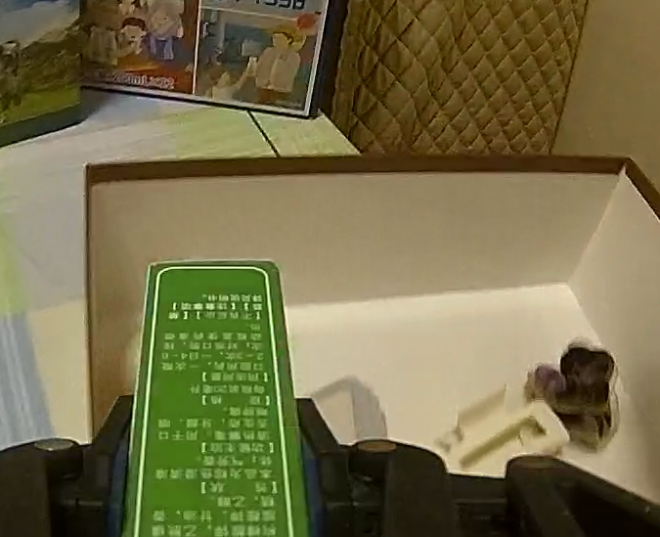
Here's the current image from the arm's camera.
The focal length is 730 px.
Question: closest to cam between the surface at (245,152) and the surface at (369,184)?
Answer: That's the surface at (369,184).

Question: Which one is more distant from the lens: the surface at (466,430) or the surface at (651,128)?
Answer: The surface at (651,128) is more distant.

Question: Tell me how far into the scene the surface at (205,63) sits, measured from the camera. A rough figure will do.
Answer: About 0.58 m from the camera.

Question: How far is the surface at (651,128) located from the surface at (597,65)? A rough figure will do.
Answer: Just about 0.12 m.

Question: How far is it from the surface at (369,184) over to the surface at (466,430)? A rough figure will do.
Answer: Looks like 0.15 m.

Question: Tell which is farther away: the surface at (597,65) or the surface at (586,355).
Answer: The surface at (597,65), by depth.

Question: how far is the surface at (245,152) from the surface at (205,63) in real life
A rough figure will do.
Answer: About 0.09 m, straight-line.

